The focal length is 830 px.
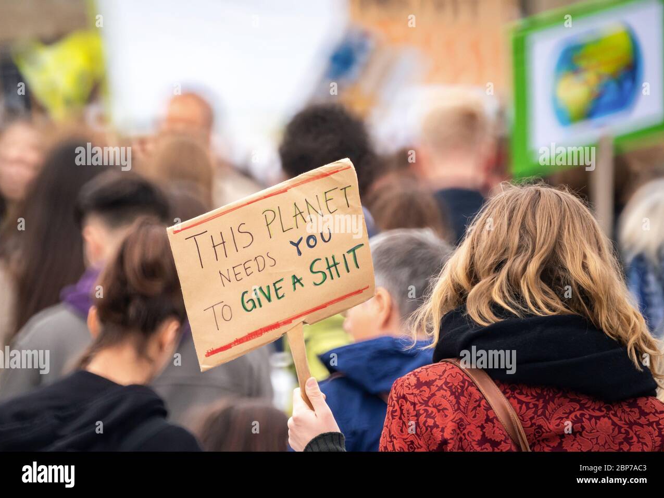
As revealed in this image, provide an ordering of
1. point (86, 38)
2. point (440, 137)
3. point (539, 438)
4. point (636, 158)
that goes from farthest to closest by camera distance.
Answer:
point (86, 38), point (636, 158), point (440, 137), point (539, 438)

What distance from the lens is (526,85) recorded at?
438cm

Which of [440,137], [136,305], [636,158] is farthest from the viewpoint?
[636,158]

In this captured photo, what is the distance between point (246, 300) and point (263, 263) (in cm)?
10

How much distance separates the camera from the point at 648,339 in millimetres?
1824

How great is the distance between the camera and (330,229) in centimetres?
210

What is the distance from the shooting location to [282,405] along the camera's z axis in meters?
3.42

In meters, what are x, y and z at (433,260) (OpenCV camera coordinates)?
(0.31, 0.04, 2.50)

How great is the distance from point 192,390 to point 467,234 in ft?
4.31

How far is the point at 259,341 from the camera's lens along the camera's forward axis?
207cm

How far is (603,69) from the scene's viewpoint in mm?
4184

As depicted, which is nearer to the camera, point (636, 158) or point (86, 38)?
point (636, 158)

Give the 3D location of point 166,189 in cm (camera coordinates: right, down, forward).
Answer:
(-74, -27, 371)

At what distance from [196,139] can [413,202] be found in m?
1.29

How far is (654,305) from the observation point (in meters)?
3.50

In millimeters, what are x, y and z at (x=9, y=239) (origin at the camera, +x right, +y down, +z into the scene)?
(-1390, -42, 3578)

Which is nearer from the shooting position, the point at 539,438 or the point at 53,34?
the point at 539,438

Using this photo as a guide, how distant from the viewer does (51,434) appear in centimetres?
221

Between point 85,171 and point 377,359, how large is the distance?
1803mm

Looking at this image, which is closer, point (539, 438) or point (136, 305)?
point (539, 438)

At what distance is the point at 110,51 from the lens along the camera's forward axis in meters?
6.55

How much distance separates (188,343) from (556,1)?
5.82m

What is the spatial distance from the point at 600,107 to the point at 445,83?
2.86 m
